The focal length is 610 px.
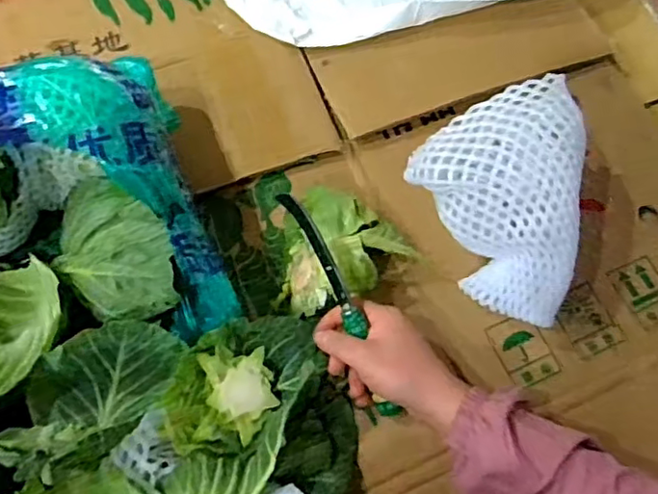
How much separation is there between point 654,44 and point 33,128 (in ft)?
2.167

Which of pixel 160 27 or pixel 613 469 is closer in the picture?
pixel 613 469

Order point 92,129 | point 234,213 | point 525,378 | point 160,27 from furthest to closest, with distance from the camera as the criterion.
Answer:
point 160,27, point 234,213, point 525,378, point 92,129

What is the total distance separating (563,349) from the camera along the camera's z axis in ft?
1.833

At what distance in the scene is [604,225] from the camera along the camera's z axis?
2.001 ft

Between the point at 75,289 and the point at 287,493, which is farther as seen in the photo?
the point at 75,289

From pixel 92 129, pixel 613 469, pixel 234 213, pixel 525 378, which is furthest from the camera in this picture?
pixel 234 213

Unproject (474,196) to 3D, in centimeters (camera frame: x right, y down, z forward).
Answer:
(12.4, -4.3, 50.8)

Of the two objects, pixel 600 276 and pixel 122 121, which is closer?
pixel 122 121

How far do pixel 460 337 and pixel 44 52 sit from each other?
0.534 m

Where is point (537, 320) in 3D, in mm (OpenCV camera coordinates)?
(183, 63, 526)

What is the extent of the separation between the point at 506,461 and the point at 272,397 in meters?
0.195

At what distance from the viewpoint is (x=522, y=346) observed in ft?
1.830

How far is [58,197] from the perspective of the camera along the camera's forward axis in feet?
1.827

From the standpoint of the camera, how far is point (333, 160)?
2.068 ft

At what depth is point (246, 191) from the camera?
0.618 metres

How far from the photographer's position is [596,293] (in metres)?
0.583

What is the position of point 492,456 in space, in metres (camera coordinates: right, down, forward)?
(0.117, 0.149, 0.433)

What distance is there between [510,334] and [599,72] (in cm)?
33.4

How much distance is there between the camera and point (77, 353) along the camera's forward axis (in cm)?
49.5

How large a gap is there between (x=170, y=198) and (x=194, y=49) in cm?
24.3

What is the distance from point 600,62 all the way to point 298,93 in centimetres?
34.8

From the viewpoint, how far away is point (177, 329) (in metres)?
0.527
